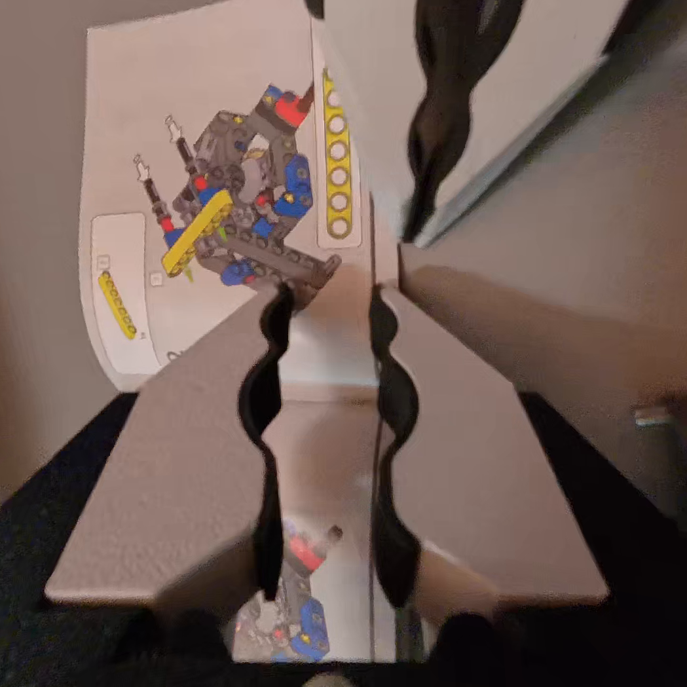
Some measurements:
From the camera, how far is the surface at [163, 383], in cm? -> 9.7cm
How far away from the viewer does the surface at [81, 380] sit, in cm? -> 19.6cm
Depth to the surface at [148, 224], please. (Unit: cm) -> 17.7cm
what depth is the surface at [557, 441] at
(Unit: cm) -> 8.7cm
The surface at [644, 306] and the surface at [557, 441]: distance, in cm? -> 7.7cm
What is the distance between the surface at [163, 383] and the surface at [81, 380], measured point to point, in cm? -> 11.9cm
